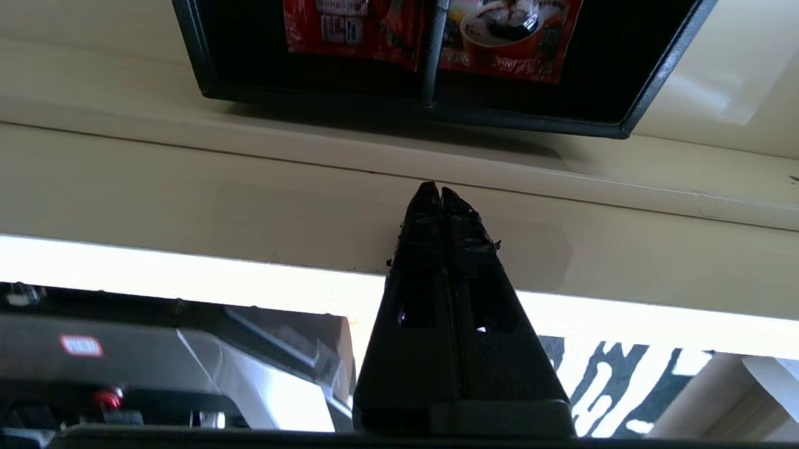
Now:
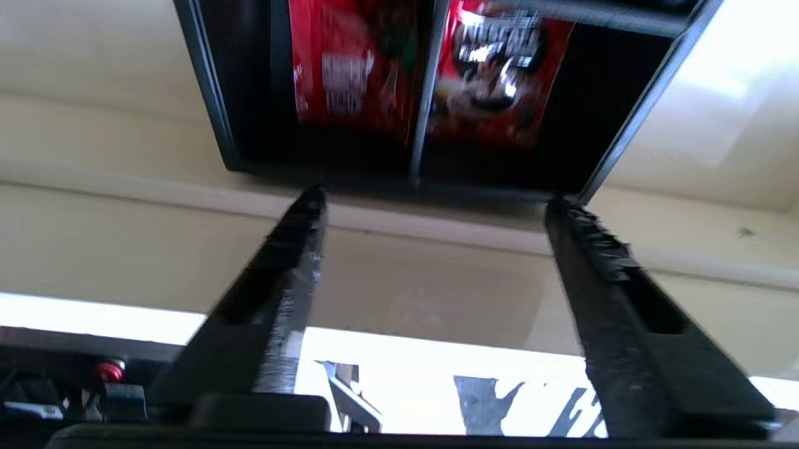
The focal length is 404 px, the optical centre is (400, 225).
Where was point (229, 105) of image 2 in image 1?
[205, 21]
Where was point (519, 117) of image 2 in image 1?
[541, 47]
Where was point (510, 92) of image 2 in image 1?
[533, 15]
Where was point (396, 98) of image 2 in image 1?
[402, 21]
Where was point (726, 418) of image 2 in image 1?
on the gripper
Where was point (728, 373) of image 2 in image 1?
on the gripper
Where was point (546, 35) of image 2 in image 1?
out of view
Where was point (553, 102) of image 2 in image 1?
[582, 28]
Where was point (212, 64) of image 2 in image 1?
out of view
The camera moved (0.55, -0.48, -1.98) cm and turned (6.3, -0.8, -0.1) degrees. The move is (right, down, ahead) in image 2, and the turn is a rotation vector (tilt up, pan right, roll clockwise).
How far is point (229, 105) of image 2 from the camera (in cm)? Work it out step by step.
Same point in image 1: (205, 21)
Lens distortion: small
With the camera's turn undone = (205, 21) rotated by (-6.3, 0.8, 0.1) degrees = (221, 75)
Shift in y = 75 - 105 = -30 px
Pixels from centre = 75 - 225 = -150 px
Depth = (focal length * move down - pixels from centre * move ahead) / shift = (404 * (-0.48) - (-150) * (-1.98)) / (-30) = (-193.92 - 297) / (-30) = -490.92 / (-30) = 16.4 cm
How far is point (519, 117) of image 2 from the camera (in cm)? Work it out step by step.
Same point in image 1: (541, 47)
Lens distortion: small
With the camera's turn undone = (541, 47) rotated by (-6.3, 0.8, 0.1) degrees = (542, 97)
Shift in x = 542 - 519 = 23 px
Pixels from centre = 542 - 400 = 142 px
Depth = (focal length * move right - pixels from centre * move ahead) / shift = (404 * 0.55 - 142 * (-1.98)) / 23 = (222.2 - (-281.16)) / 23 = 503.36 / 23 = 21.9 cm
